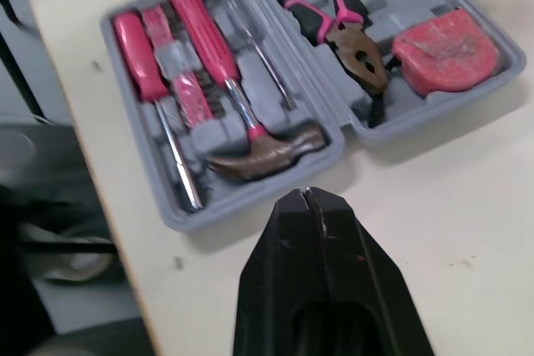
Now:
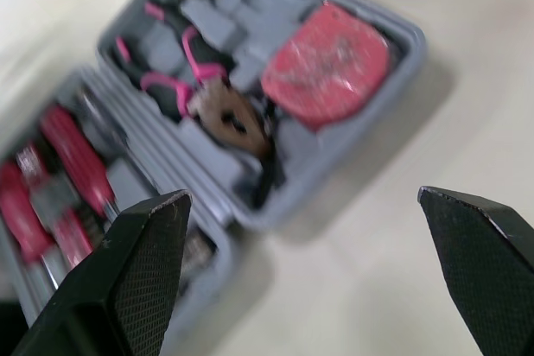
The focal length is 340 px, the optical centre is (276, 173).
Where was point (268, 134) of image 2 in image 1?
[385, 81]
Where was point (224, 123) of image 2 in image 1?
[357, 60]
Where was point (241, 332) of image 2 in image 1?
hidden
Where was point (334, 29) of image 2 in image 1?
[464, 29]
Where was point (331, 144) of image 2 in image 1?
[437, 107]
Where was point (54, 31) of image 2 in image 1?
out of view
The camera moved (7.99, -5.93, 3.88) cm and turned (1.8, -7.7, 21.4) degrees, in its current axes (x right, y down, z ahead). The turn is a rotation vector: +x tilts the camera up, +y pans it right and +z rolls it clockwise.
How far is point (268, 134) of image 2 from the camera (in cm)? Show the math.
Match in image 1: (385, 81)
Lens distortion: small
With the camera's turn undone = (385, 81) rotated by (-1.8, 7.7, -21.4) degrees = (394, 45)
Disparity in x = 394 − 268 = 126 px
Pixels from centre = 394 − 276 = 118 px
Depth = (focal length × move right − pixels from centre × move ahead) ÷ disparity = (340 × 7.99 − 118 × 3.88) ÷ 126 = (2716.6 − 457.84) ÷ 126 = 2258.76 ÷ 126 = 17.9 cm
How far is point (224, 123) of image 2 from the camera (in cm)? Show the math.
Match in image 1: (357, 60)
Lens distortion: small
With the camera's turn undone = (357, 60) rotated by (-1.8, 7.7, -21.4) degrees = (358, 37)
Disparity in x = 358 − 224 = 134 px
Pixels from centre = 358 − 276 = 82 px
Depth = (focal length × move right − pixels from centre × move ahead) ÷ disparity = (340 × 7.99 − 82 × 3.88) ÷ 134 = (2716.6 − 318.16) ÷ 134 = 2398.44 ÷ 134 = 17.9 cm
